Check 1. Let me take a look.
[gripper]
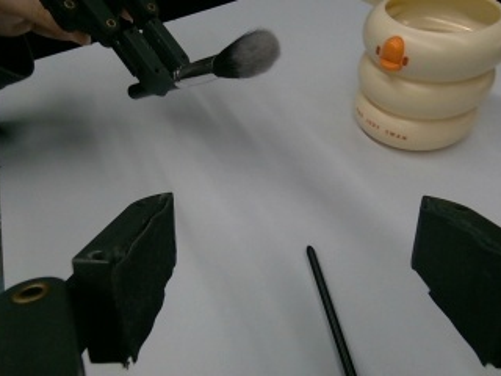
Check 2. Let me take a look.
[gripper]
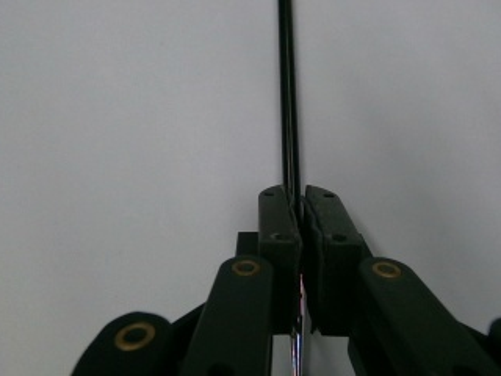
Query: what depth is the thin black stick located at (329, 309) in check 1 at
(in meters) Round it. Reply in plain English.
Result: Somewhere near 0.20 m.
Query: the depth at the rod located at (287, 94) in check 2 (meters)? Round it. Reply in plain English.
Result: It's about 0.13 m away.
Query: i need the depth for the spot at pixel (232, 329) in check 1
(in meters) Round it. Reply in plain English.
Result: I'd say 0.21 m.
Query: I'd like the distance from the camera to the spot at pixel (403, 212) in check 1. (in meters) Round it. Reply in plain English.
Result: Roughly 0.25 m from the viewpoint.
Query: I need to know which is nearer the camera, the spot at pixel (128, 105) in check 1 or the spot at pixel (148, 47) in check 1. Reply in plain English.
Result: The spot at pixel (148, 47) in check 1 is in front.
